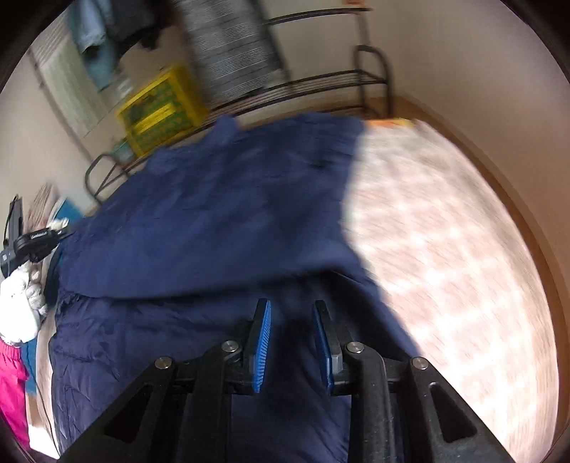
For point (377, 156) and point (307, 403), whose distance to the camera is larger?

Point (377, 156)

Compute the depth of point (238, 293) in camera coordinates. (in mm)

154 millimeters

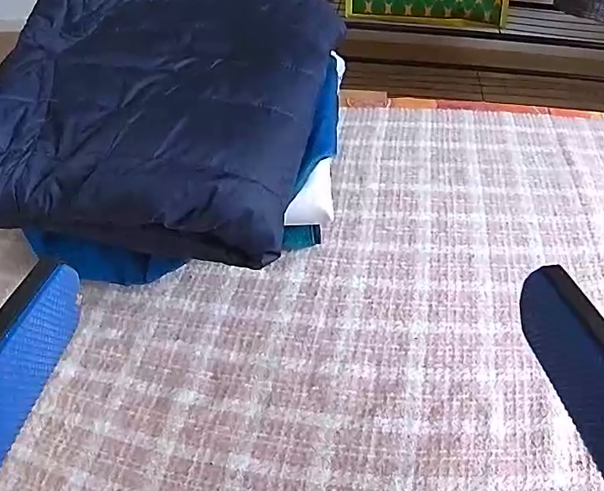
For point (559, 346) and point (244, 420), whose distance to the camera is larger?

Point (244, 420)

Compute the depth of point (410, 294) in camera coordinates. (in mm)

395 millimeters

